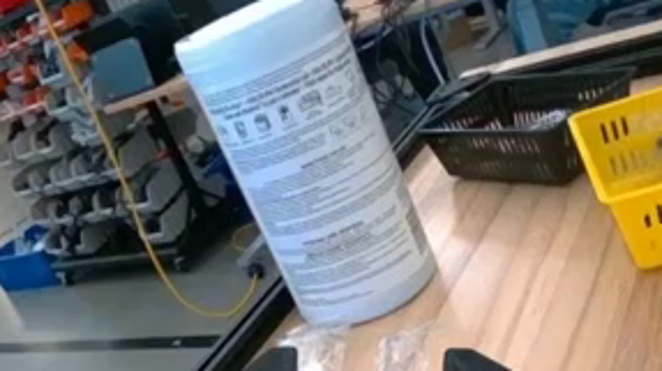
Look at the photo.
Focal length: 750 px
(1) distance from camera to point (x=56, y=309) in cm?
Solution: 323 cm
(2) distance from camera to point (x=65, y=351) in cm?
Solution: 276 cm
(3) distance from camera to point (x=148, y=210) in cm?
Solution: 306 cm
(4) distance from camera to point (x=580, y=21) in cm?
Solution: 221 cm
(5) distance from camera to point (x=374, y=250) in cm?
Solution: 49 cm
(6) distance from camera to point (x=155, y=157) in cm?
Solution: 315 cm
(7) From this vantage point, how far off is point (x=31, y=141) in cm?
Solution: 325 cm
